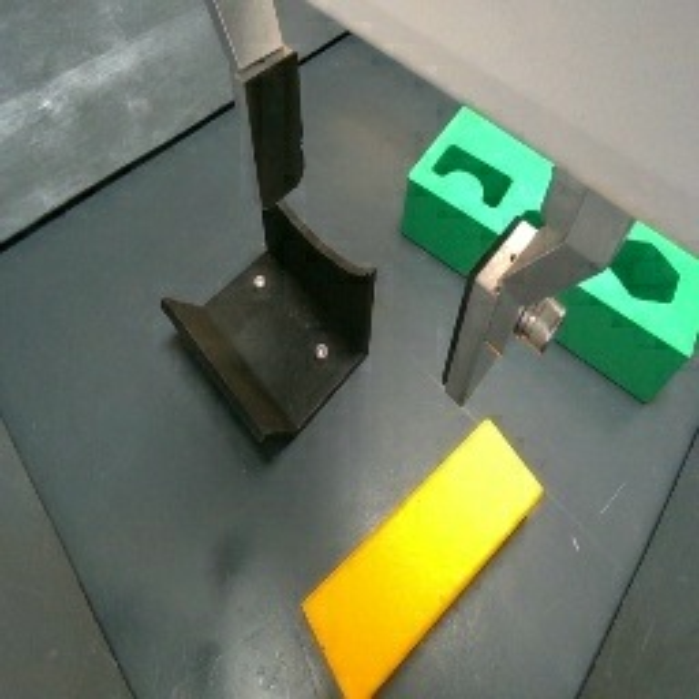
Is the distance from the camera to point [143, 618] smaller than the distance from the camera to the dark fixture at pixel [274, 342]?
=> yes
